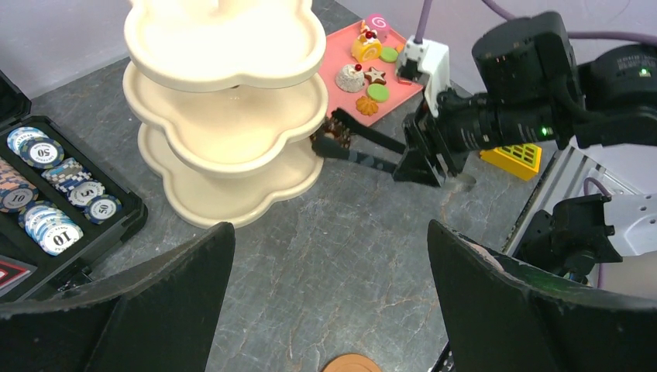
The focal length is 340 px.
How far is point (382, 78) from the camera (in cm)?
67.0
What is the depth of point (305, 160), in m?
0.543
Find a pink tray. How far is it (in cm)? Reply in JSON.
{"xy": [338, 57], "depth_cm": 68.8}
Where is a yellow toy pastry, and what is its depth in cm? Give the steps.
Location: (368, 46)
Opposite edges: (351, 54), (379, 40)
Size in the image = sqrt((379 - 351)**2 + (54 - 40)**2) = 31 px
Actual size ~ 6.1 cm
Depth = focal length * actual size / size in the image = 340 * 6.1 / 31 = 66.9 cm
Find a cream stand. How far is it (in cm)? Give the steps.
Location: (225, 142)
Opposite edges: (135, 113), (325, 113)
Size in the image = 325 - 135 = 190 px
Actual size ~ 21.9 cm
Depth = focal length * actual size / size in the image = 340 * 21.9 / 190 = 39.2 cm
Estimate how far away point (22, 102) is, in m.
0.440
